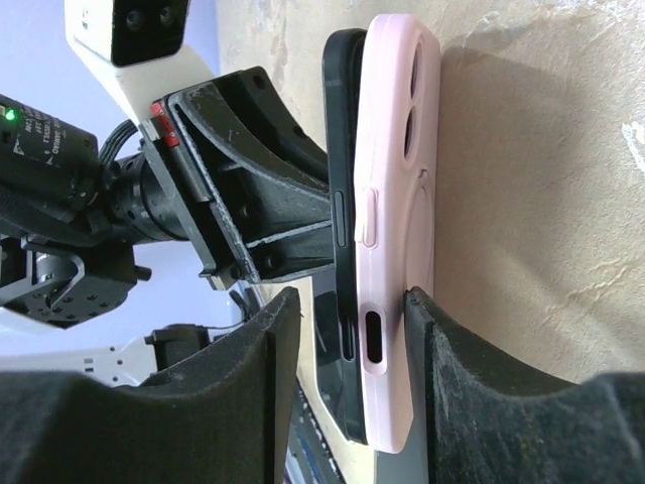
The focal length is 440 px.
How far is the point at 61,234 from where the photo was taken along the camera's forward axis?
0.26 metres

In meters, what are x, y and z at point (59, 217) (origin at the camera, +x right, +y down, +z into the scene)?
(-0.142, -0.013, 0.248)

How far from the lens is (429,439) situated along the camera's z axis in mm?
94

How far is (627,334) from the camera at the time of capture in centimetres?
11.7

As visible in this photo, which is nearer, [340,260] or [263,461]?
[263,461]

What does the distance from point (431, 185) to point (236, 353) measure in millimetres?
115

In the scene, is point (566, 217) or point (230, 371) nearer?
point (230, 371)

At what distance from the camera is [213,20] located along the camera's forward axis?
618mm

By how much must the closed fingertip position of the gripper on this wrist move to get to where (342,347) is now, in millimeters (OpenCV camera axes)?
(-3, 19, 2)

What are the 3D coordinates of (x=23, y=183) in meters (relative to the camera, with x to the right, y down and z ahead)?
(-0.145, -0.029, 0.223)

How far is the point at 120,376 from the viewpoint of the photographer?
493 mm

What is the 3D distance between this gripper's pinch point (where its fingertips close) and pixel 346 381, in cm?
3.2

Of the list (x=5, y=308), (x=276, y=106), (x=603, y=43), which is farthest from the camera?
(x=5, y=308)

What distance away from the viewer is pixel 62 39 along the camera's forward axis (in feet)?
1.91

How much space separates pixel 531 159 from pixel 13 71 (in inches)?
26.08

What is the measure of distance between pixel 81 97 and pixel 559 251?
2.172ft

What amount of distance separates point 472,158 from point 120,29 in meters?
0.15

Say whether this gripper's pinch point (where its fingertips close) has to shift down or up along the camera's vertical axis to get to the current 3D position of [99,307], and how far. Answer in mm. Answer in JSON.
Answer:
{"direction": "down", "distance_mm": 27}

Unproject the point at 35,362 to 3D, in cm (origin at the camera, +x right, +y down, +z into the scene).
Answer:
(-29.4, 12.4, 46.8)

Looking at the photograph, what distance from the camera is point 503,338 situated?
0.543 feet

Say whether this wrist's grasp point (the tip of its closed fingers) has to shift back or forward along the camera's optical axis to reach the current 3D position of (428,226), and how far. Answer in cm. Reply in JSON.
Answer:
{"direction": "forward", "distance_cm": 2.7}

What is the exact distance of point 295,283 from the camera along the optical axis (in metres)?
0.43

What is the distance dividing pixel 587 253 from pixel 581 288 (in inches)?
0.46

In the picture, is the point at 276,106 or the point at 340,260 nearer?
the point at 340,260

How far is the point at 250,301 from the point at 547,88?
550mm

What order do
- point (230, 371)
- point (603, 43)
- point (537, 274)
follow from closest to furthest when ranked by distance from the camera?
point (230, 371)
point (603, 43)
point (537, 274)

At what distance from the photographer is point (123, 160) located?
0.862 feet
